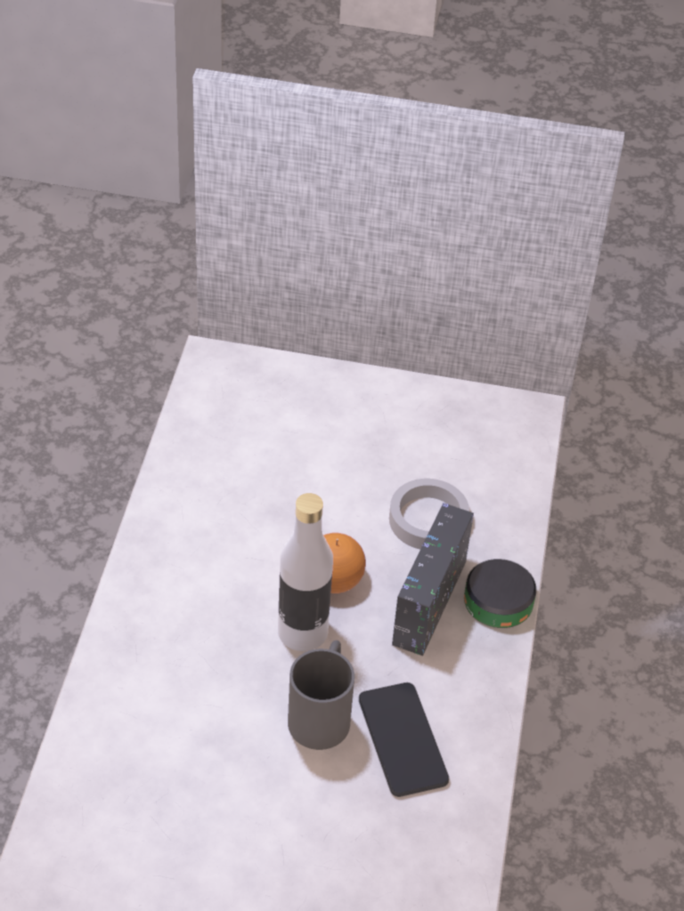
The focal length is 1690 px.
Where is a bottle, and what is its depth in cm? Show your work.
Location: (305, 579)
Edge pixels: (280, 571), (332, 573)
Size in the image = √((332 − 280)² + (573 − 571)²) = 52 px
Real size ≈ 5.8 cm
Depth = focal length × real size ÷ size in the image = 1690 × 5.8 ÷ 52 = 188.5 cm
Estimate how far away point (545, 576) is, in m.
3.13
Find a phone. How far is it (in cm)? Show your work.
Location: (403, 739)
Edge pixels: (375, 749), (430, 729)
Size in the image = √((430 − 375)² + (749 − 729)²) = 59 px
Real size ≈ 6.8 cm
Depth = focal length × real size ÷ size in the image = 1690 × 6.8 ÷ 59 = 194.8 cm
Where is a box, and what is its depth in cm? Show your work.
Location: (432, 579)
Edge pixels: (400, 648), (463, 510)
Size in the image = √((463 − 400)² + (648 − 510)²) = 152 px
Real size ≈ 18.0 cm
Depth = focal length × real size ÷ size in the image = 1690 × 18.0 ÷ 152 = 200.1 cm
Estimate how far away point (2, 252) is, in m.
3.67
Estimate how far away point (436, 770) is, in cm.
187.8
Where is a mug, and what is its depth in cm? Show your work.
Location: (321, 684)
Edge pixels: (318, 749), (323, 649)
Size in the image = √((323 − 318)² + (749 − 649)²) = 100 px
Real size ≈ 11.4 cm
Depth = focal length × real size ÷ size in the image = 1690 × 11.4 ÷ 100 = 192.7 cm
